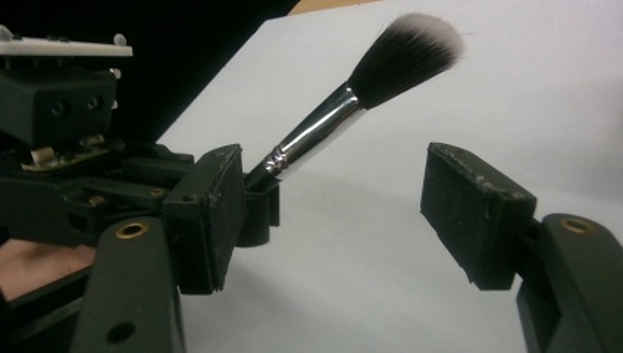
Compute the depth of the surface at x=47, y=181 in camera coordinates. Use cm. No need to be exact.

14 cm

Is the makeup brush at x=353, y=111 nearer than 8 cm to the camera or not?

no

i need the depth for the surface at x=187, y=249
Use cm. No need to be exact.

7 cm

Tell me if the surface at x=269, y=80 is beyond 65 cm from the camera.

no

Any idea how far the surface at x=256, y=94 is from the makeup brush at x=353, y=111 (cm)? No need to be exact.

33 cm

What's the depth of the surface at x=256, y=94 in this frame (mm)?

421 mm

